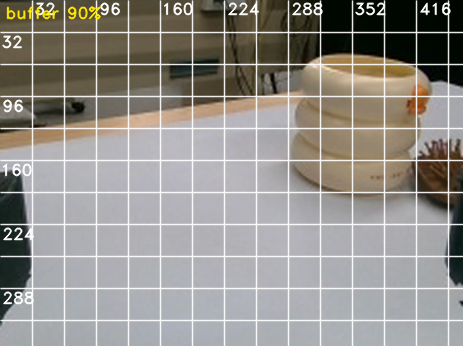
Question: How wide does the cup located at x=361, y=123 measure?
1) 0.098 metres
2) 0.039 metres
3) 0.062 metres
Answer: 1

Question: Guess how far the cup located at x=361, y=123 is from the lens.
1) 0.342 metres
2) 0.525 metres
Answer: 1

